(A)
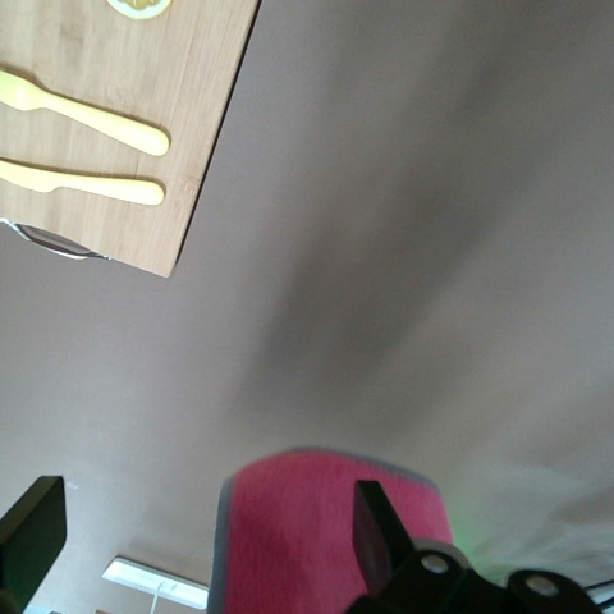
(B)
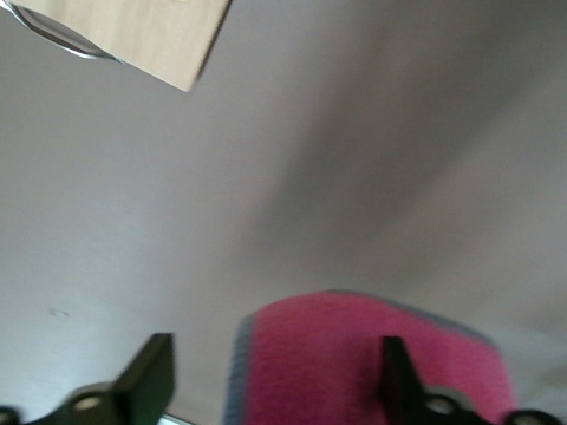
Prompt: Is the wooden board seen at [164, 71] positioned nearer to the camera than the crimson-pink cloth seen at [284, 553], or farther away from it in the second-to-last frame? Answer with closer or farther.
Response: farther

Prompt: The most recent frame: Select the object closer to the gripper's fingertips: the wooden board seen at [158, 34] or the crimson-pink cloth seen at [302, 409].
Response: the crimson-pink cloth

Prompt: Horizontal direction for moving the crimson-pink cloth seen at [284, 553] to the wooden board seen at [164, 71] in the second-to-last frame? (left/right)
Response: left

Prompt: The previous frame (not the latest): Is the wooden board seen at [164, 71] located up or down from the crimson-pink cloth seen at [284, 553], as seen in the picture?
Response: up

